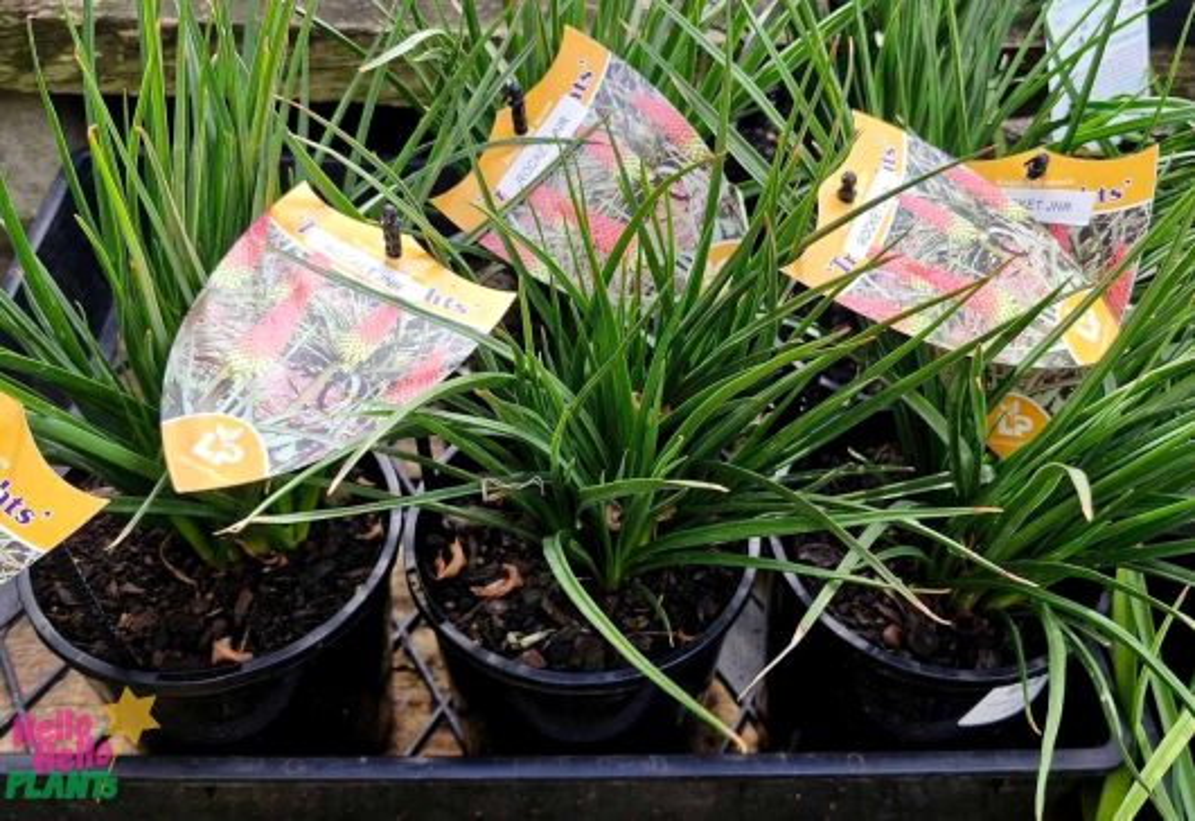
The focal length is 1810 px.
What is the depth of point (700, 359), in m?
0.688
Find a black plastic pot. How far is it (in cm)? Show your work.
Pixel: (271, 684)
Edges: (109, 698), (388, 666)
Apparent size = √((388 - 109)² + (698 - 666)²) = 281 px
Physical size ≈ 11.0 cm
Depth = focal length × physical size / apparent size = 1810 × 11.0 / 281 = 70.9 cm
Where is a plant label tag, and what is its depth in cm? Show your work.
Pixel: (312, 343)
Edges: (163, 438), (443, 267)
Apparent size = √((443 - 163)² + (438 - 267)²) = 328 px
Physical size ≈ 11.3 cm
Depth = focal length × physical size / apparent size = 1810 × 11.3 / 328 = 62.4 cm
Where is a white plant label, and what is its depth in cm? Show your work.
Pixel: (1056, 206)
Edges: (1004, 195), (1094, 210)
Apparent size = √((1094 - 1004)² + (210 - 195)²) = 91 px
Physical size ≈ 3.7 cm
Depth = focal length × physical size / apparent size = 1810 × 3.7 / 91 = 73.6 cm
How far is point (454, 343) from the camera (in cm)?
63.0
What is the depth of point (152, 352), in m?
0.666
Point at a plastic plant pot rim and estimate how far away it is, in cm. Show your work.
Pixel: (235, 671)
Edges: (73, 666), (388, 576)
Apparent size = √((388 - 73)² + (666 - 576)²) = 328 px
Physical size ≈ 12.3 cm
Depth = focal length × physical size / apparent size = 1810 × 12.3 / 328 = 67.9 cm
